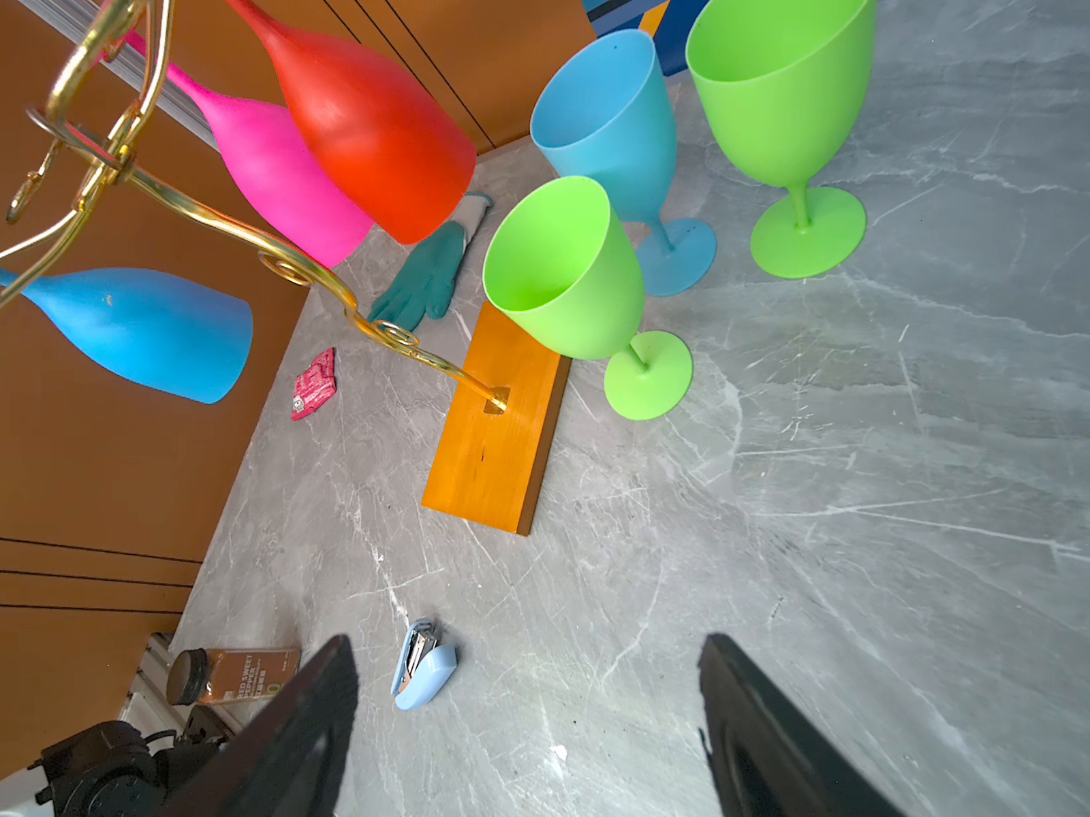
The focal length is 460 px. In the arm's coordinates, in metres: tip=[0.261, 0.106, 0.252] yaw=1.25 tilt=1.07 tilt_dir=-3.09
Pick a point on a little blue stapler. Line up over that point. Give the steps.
Little blue stapler: pixel (426, 665)
Going straight down, the gripper lands at: (748, 655)
Error right in the image ~ -0.237 m
Error up in the image ~ -0.005 m
Image right, in the arm's axes = (cos(yaw), sin(yaw)) = (cos(1.25), sin(1.25)) = (0.315, 0.949)
Image up, in the arm's axes = (-sin(yaw), cos(yaw)) = (-0.949, 0.315)
Move = error right * image right + error up * image up = -0.237 * (0.315, 0.949) + (-0.005) * (-0.949, 0.315) = (-0.070, -0.226) m
Target = tip + move = (0.261, 0.106) + (-0.070, -0.226) = (0.191, -0.120) m
Length of the move = sqrt((-0.070)**2 + (-0.226)**2) = 0.237 m
Lined up to begin with (within 0.02 m)? 0.237 >= 0.02, so no
